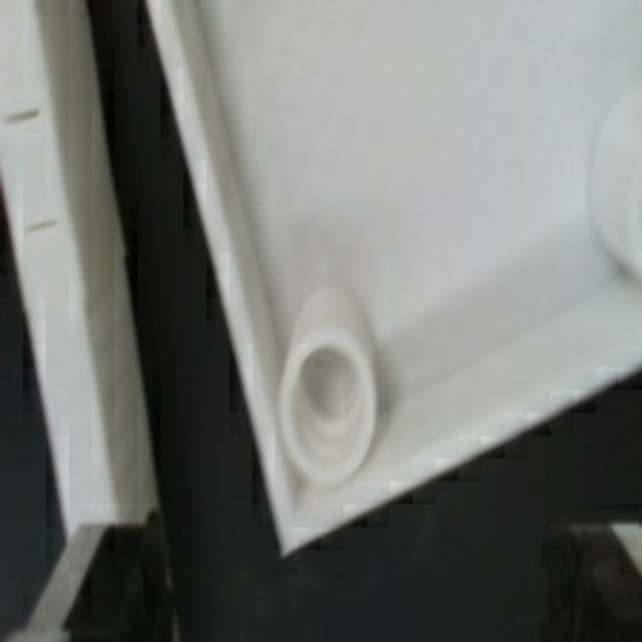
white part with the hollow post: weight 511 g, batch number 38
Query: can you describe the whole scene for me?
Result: a white tray-like part with raised edges sits at an angle on a dark surface, with a hollow round post in its near corner and part of another rounded shape at the right edge. a long white strip with two small slits runs along the left side. dark gripper fingers poke in at the bottom corners, and the picture is a bit blurry.
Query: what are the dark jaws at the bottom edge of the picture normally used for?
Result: gripping and holding things
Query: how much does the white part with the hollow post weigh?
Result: 511 g
Query: For my depth test, please say which of the point at 325,394 and the blurred white strip at 58,288 is the farther object.
Result: The point at 325,394
Query: What depth does the camera see the point at 176,216 at (cm)?
Result: ~17.2 cm
Query: The blurred white strip at 58,288 to the point at 176,216, how far (cm)?
Result: ~4.2 cm
